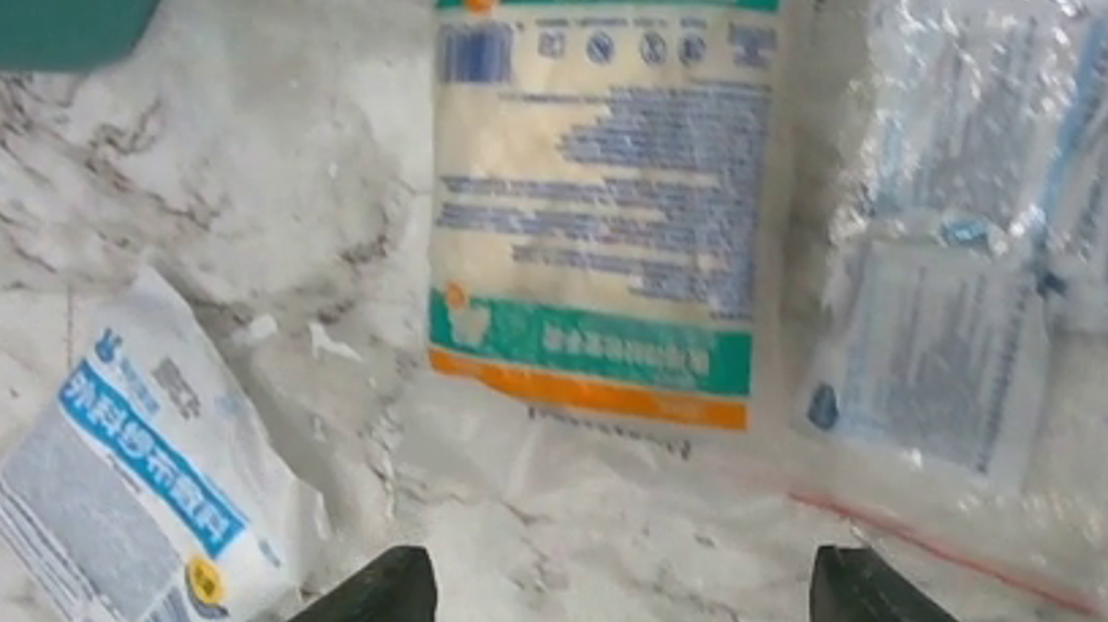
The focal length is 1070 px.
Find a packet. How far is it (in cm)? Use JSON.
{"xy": [150, 509], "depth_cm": 29.7}
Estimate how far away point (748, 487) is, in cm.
24.1
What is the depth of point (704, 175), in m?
0.20
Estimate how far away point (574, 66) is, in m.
0.21
